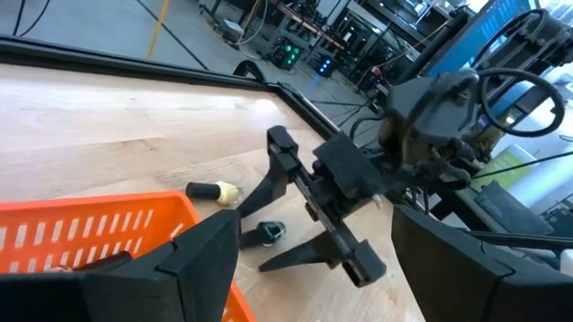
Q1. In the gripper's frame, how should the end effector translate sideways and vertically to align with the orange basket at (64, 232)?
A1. 131 mm to the left, then 32 mm down

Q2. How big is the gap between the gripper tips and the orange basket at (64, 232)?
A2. 140 mm

